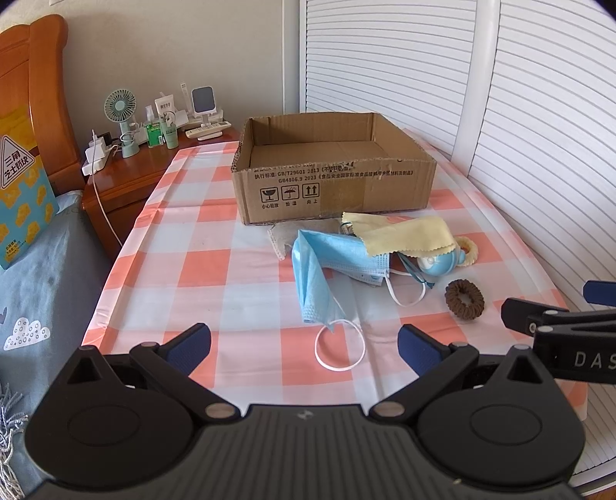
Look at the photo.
Prompt: Check whether the distance from the camera to the blue plush toy at (439, 263) exceeds 50 centimetres. Yes or no?
Response: No

Prompt: Check whether the distance from the camera to the orange-and-white checked cloth at (200, 269) exceeds 40 centimetres. Yes or no?
Response: No

Prompt: Check whether the distance from the camera to the yellow cloth at (400, 234) exceeds 33 centimetres. Yes or no?
Response: No

Prompt: Check whether the distance from the camera to the blue face mask at (310, 277) exceeds 30 centimetres. Yes or no?
Response: No

